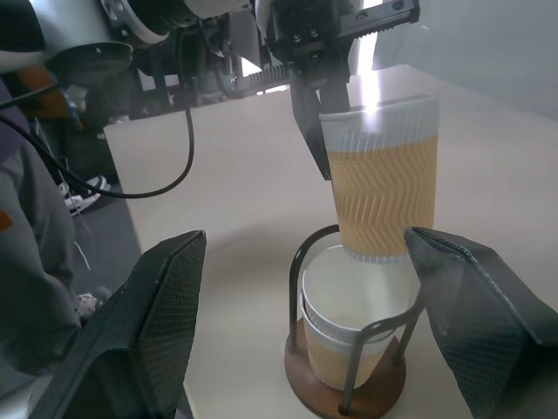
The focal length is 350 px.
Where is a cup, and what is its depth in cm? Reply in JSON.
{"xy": [382, 147], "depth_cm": 17.4}
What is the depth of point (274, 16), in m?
0.19
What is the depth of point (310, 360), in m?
0.27
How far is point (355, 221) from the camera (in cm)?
20.0
